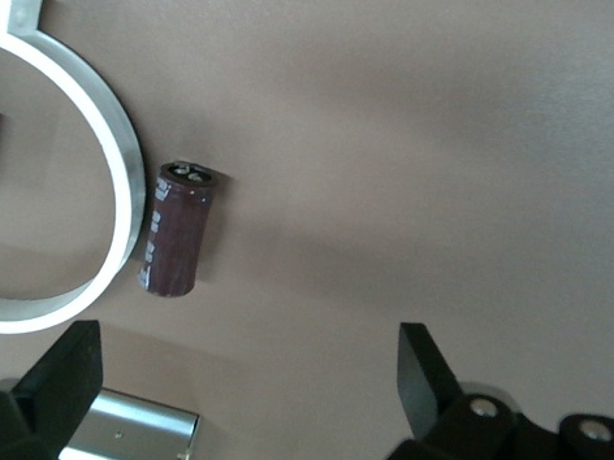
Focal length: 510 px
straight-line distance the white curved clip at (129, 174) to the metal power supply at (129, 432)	152 mm.
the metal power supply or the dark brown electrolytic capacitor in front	The dark brown electrolytic capacitor.
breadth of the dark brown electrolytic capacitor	26 mm.
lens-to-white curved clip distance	244 mm.
